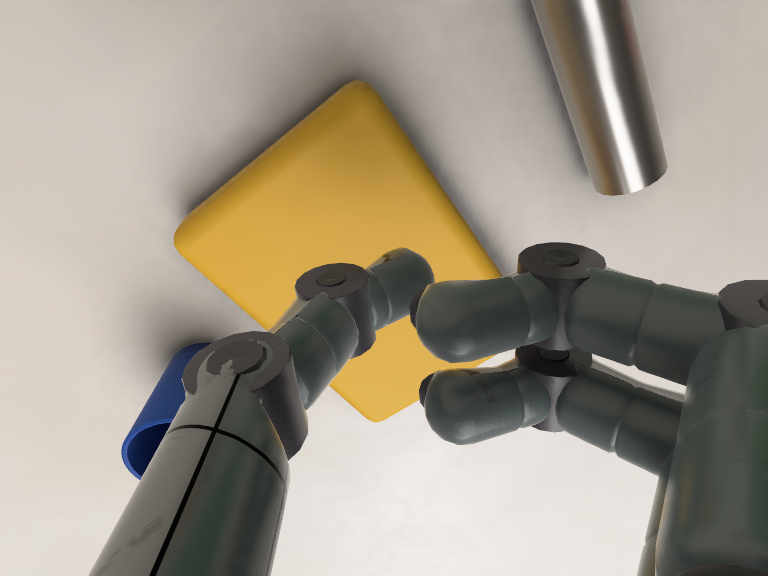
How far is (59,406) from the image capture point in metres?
0.24

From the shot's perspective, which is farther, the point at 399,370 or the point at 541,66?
the point at 399,370

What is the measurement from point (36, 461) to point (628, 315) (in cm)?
32.2

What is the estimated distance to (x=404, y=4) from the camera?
163mm

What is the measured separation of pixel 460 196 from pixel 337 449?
0.17 meters

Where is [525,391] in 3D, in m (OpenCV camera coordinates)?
(0.029, 0.021, 0.093)

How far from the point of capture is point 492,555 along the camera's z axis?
1.189 feet

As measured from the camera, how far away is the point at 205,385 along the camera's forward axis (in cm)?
7.9

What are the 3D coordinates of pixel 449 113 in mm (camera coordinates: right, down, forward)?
(27, -71, 183)

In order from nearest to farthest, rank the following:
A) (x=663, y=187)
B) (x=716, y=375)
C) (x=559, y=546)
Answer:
1. (x=716, y=375)
2. (x=663, y=187)
3. (x=559, y=546)

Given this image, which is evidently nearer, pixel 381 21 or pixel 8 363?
pixel 381 21

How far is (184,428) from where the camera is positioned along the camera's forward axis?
70 millimetres

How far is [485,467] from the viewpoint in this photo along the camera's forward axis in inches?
11.95

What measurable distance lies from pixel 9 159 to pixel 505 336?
7.99 inches

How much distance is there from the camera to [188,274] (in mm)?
210

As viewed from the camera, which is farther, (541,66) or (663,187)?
(663,187)

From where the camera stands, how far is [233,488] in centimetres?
6.2

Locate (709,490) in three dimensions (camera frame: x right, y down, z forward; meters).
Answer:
(0.033, 0.020, 0.045)

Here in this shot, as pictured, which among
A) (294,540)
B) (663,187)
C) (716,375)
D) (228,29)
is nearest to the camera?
(716,375)

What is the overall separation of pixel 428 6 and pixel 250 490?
0.551 ft

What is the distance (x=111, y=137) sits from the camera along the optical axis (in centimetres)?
17.7

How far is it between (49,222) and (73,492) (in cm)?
18.4

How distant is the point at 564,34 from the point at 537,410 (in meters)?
0.13
